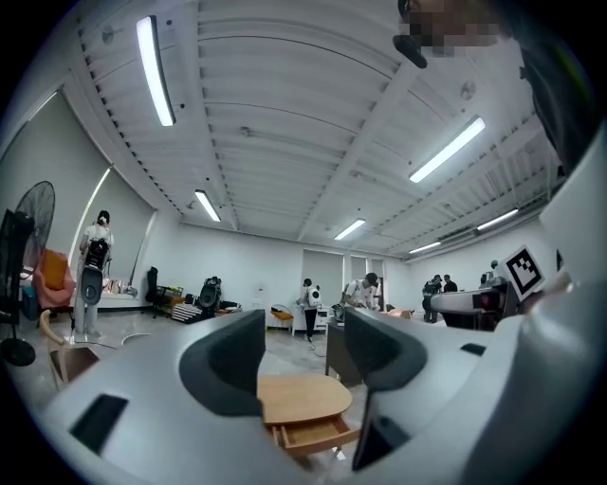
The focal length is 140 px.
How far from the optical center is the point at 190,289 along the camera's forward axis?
3.162 meters

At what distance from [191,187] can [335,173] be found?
282.1 centimetres

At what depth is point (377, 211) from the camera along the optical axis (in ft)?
9.312

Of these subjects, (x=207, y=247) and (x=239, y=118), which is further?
(x=207, y=247)

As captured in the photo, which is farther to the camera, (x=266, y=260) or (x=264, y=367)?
(x=266, y=260)

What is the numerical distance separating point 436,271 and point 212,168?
6684 mm

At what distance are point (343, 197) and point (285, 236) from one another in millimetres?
2247

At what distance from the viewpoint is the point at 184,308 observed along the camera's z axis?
2.532 m

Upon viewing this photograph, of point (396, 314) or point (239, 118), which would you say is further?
point (396, 314)

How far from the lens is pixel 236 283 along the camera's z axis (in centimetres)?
359.5

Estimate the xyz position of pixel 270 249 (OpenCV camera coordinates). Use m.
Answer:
(-0.983, 0.220, 4.171)

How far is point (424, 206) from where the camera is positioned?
7.261 ft

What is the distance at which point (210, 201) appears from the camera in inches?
90.56

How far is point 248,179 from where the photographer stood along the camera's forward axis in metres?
2.238

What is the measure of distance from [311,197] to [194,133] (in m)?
2.066

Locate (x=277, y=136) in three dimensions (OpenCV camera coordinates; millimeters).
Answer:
(-322, -1281, 1493)

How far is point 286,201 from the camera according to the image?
2784 millimetres
